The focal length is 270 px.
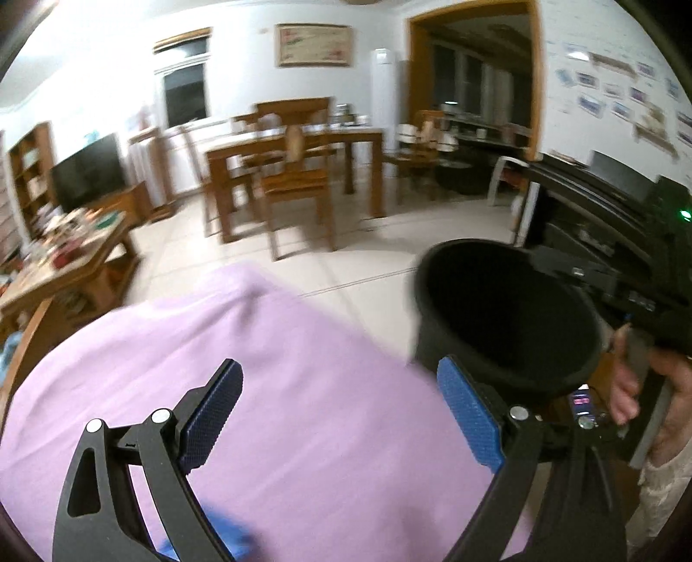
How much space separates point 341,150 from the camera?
2722mm

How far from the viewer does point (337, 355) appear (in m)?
0.22

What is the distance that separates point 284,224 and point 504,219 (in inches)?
87.23

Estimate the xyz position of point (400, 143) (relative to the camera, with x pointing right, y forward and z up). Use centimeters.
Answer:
(79.3, 310.7, 192.5)

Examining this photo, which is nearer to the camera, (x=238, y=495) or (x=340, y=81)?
(x=238, y=495)

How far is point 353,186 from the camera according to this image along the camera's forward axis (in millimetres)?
2743

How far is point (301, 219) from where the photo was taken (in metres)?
2.23

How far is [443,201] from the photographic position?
2.66 metres

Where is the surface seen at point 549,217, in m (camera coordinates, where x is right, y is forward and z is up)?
(1.558, 1.482, 0.534)

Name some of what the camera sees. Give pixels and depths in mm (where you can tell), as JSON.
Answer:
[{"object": "cluttered coffee table", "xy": [65, 260]}, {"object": "round black bin", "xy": [506, 320], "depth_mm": 383}, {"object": "purple cloth", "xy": [260, 389], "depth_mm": 190}, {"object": "blurred blue scrap", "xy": [231, 534]}, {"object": "television", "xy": [87, 173]}, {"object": "tiled floor", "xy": [368, 260], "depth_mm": 1714}]

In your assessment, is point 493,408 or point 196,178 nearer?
point 493,408

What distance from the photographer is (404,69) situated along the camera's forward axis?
2.67m

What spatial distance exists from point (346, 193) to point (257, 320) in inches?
107.83

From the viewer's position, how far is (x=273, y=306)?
262mm

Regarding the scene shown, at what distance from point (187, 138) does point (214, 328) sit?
213.7cm

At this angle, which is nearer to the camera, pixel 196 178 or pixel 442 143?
pixel 442 143

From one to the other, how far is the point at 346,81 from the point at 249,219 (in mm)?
2401

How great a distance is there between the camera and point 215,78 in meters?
2.26
